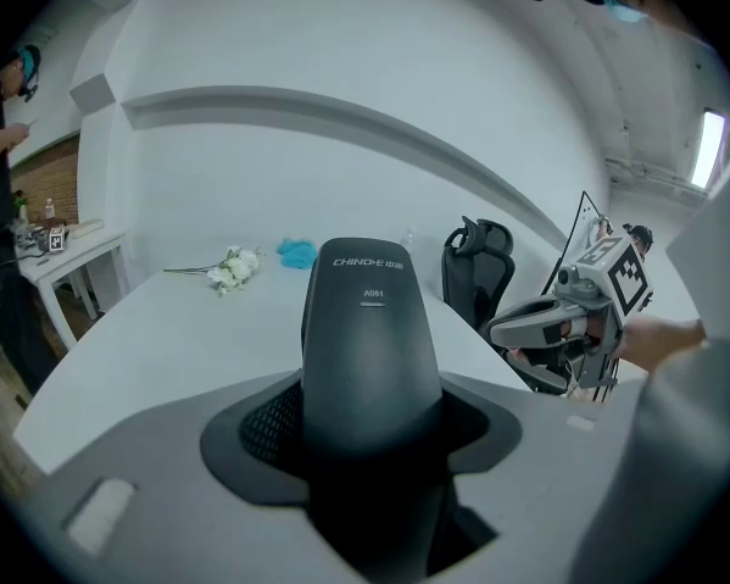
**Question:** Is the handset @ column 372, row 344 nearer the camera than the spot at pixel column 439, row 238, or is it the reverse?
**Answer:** the handset @ column 372, row 344

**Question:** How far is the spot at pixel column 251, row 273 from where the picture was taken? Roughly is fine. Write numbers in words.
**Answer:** fifty-three centimetres

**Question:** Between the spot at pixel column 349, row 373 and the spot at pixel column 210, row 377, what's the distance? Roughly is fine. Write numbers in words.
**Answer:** twenty-nine centimetres

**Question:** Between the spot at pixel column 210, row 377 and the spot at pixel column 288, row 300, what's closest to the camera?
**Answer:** the spot at pixel column 210, row 377

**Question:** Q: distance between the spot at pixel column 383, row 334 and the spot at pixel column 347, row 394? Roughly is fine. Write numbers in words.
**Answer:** three centimetres

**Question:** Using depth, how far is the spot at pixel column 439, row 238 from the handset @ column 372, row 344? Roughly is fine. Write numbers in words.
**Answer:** one hundred thirty-one centimetres

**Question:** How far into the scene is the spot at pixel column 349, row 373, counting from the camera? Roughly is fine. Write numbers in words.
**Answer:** eight centimetres

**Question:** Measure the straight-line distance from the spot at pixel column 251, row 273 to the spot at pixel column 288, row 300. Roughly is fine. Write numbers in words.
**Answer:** nineteen centimetres

